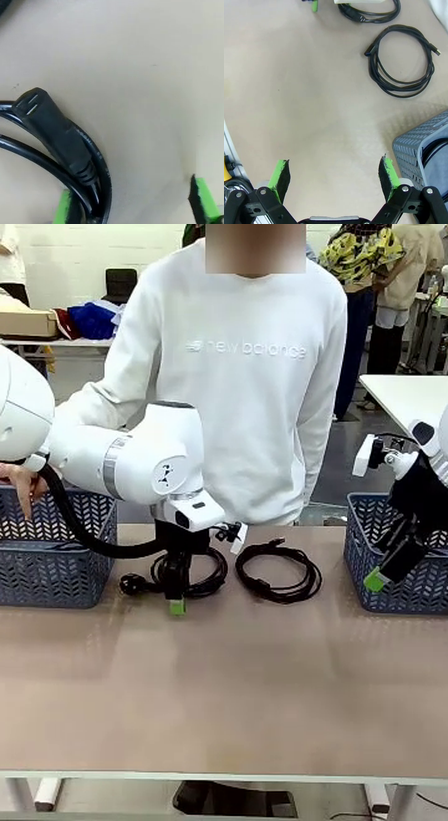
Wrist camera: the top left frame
distance camera the point at column 24, row 168
(A) 27.2 cm
(B) 14.2 cm
(C) 7.4 cm
(D) 3.9 cm
-> B
depth from camera for the point at column 41, row 180
(A) 28.8 cm
(B) 14.5 cm
(C) 20.4 cm
-> B
Find the distance between the point at column 67, row 169 and the camera.
(A) 5.9 cm
(B) 12.1 cm
(C) 2.9 cm
-> B
how far the point at column 24, row 168 from the point at column 210, row 41
(A) 9.0 cm
(B) 13.4 cm
-> B
I want to know how far the point at column 93, row 138 is from the camera.
(A) 8.2 cm
(B) 4.9 cm
(C) 2.9 cm
(D) 13.9 cm
-> D
I want to know how far the point at column 214, row 27 is from the camera.
(A) 12.3 cm
(B) 4.2 cm
(C) 7.2 cm
(D) 21.1 cm
-> A
